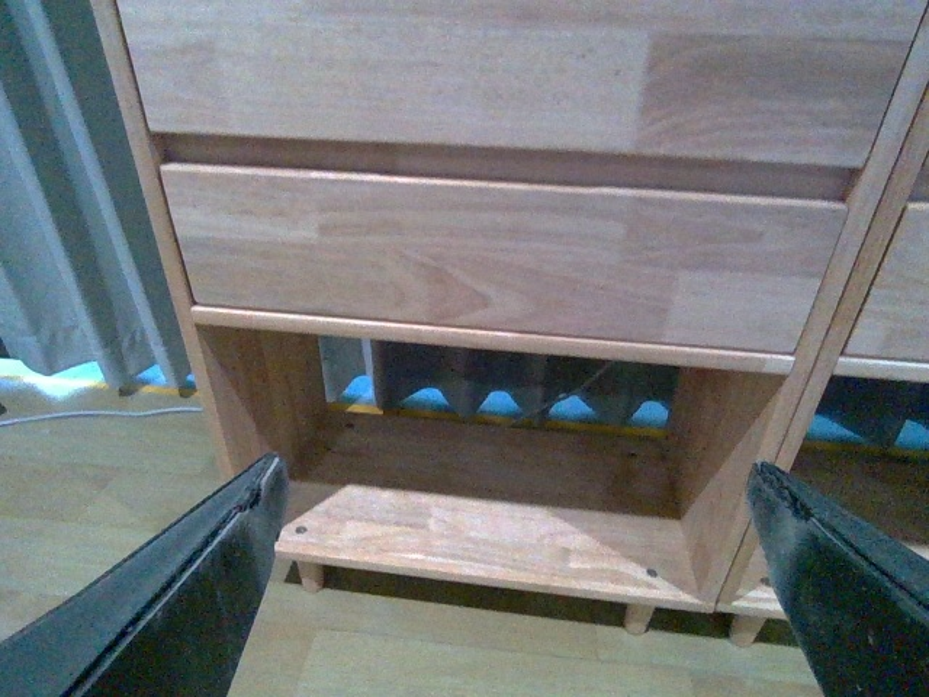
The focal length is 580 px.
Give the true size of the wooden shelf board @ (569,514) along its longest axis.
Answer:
52.0 centimeters.
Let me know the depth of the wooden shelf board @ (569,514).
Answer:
76.1 centimeters.
